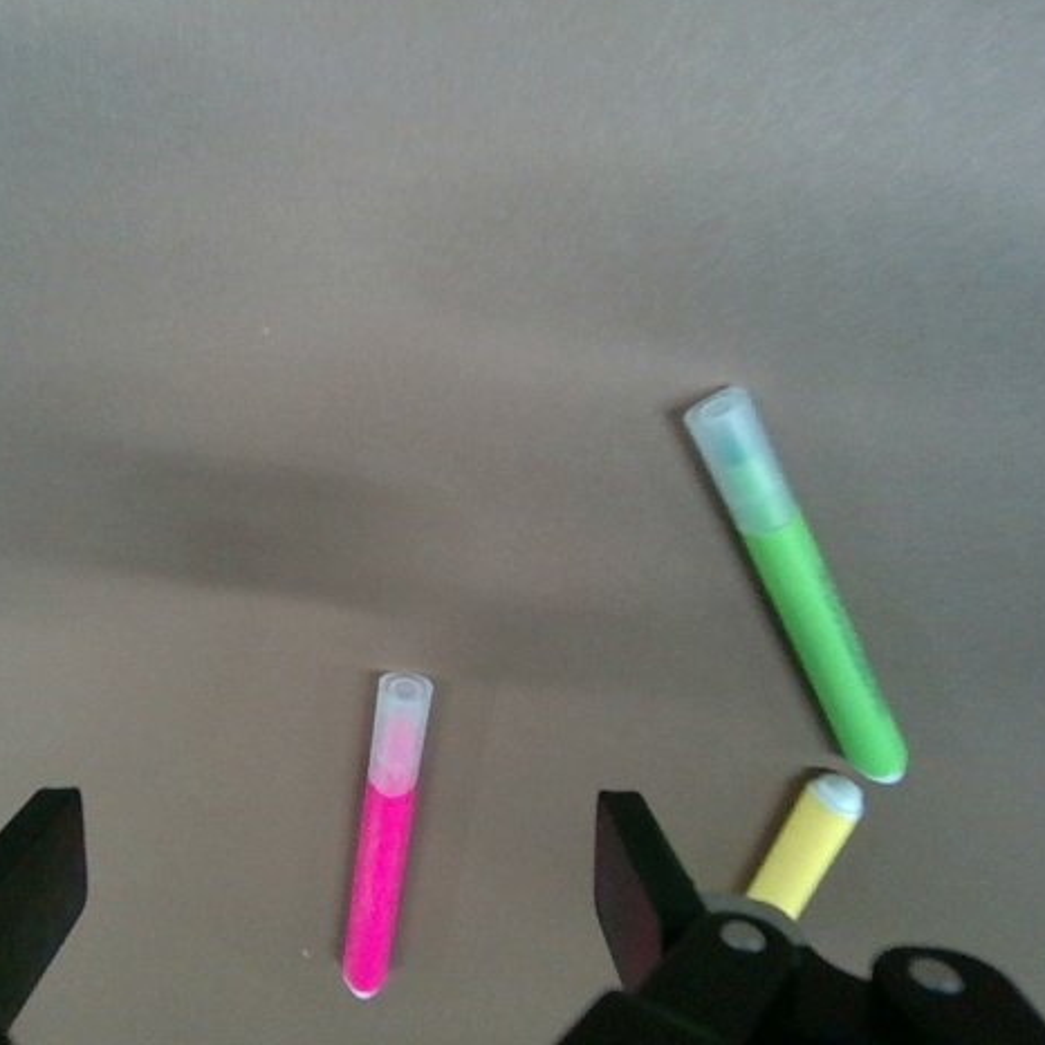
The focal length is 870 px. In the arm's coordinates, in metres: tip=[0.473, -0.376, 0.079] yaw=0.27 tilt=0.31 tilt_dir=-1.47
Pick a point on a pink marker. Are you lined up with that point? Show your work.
Pink marker: at (382, 844)
Going straight down, the gripper lands at: (374, 613)
Error right in the picture ≈ 0.001 m
Error up in the picture ≈ -0.080 m
Picture right, in the arm's axes = (cos(yaw), sin(yaw)) = (cos(0.27), sin(0.27)) = (0.964, 0.267)
Picture up, in the arm's axes = (-sin(yaw), cos(yaw)) = (-0.267, 0.964)
Move = error right × picture right + error up × picture up = 0.001 × (0.964, 0.267) + (-0.080) × (-0.267, 0.964) = (0.022, -0.077) m
New position = tip + move = (0.473, -0.376) + (0.022, -0.077) = (0.495, -0.453) m
Distance to move = √(0.022² + (-0.077)²) = 0.080 m
Lined up (within 0.02 m)? 0.080 ≥ 0.02, so no
